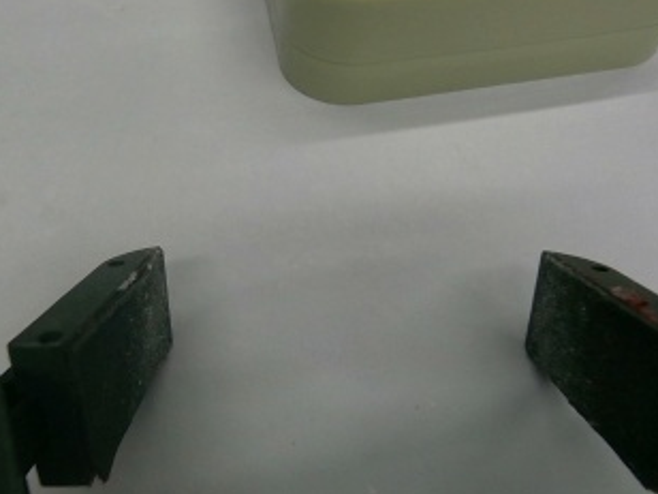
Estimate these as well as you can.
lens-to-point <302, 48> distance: 13 cm
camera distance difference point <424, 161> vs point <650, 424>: 6 cm
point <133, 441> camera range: 9 cm
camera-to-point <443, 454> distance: 9 cm
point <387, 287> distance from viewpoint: 11 cm
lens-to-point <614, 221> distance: 12 cm
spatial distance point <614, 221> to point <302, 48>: 9 cm
